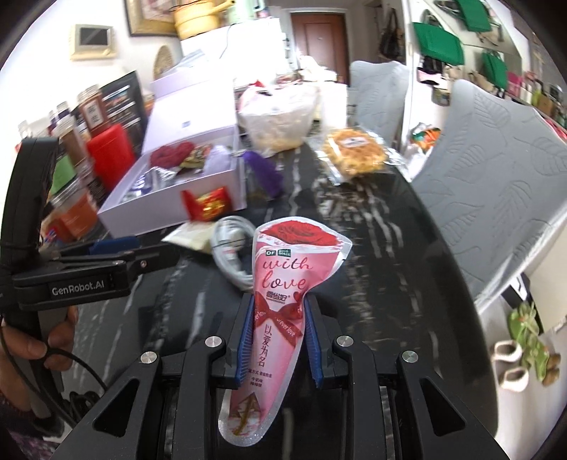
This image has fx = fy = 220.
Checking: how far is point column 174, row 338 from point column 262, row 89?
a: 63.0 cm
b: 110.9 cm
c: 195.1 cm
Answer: a
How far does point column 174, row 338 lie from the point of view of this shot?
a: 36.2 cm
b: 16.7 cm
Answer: b
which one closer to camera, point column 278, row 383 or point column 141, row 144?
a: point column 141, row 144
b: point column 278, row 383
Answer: b
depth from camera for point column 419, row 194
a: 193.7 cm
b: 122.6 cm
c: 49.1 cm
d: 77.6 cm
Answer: c
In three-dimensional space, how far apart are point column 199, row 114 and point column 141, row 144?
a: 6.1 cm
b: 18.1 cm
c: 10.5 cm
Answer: b
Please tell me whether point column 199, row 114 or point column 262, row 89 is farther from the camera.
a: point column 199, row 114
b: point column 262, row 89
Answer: b
